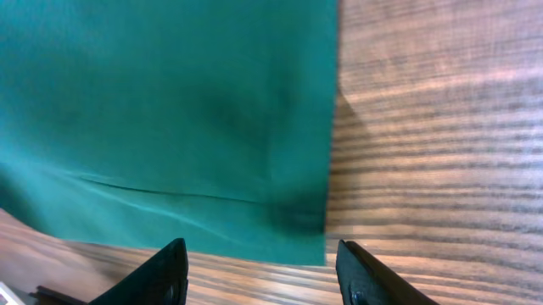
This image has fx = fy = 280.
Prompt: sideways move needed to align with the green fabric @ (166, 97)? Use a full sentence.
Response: The left/right gap between the gripper fingers and the green fabric measures 0.046m to the left.

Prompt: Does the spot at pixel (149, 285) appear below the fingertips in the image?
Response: Yes.

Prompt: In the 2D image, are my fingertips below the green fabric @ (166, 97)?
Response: Yes.

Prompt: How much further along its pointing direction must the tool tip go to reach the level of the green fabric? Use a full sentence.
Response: The fingertips would draw level with the green fabric after a forward move of 0.049m.

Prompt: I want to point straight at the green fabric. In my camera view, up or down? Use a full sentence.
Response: Aiming the end effector at the green fabric requires, in the camera image, a move up.

